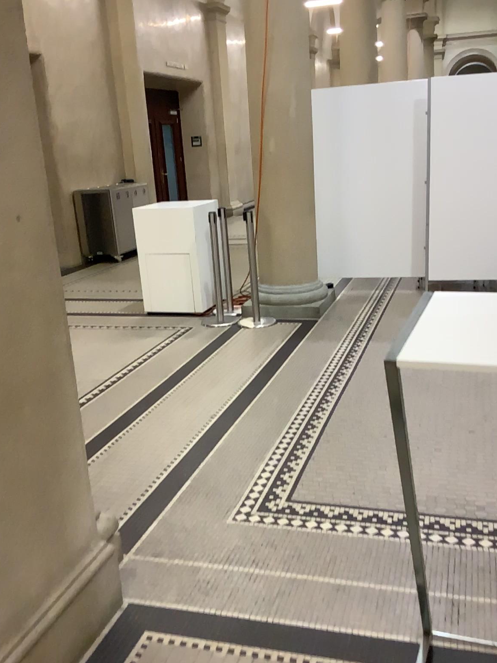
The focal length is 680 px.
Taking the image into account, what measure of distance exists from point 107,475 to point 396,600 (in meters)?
1.55

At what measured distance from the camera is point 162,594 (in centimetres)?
241

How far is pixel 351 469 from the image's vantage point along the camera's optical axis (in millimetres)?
3191

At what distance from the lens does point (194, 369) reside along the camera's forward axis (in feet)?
15.5

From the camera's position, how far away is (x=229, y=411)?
13.0 ft

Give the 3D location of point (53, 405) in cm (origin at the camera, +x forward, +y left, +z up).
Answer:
(202, 57, -22)

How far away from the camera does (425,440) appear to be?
3.43m

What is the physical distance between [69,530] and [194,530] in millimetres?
770

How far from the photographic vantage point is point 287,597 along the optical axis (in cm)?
234

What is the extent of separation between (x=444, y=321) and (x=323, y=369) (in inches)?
118

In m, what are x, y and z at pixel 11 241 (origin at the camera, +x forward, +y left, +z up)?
(1.85, 0.64, 0.24)

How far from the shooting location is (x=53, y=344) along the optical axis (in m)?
1.99

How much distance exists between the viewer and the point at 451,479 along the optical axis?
3.04 metres

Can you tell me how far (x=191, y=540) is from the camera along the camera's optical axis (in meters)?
2.74

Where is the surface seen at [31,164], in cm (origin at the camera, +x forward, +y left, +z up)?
(190, 60, 46)

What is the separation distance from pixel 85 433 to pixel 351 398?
60.3 inches
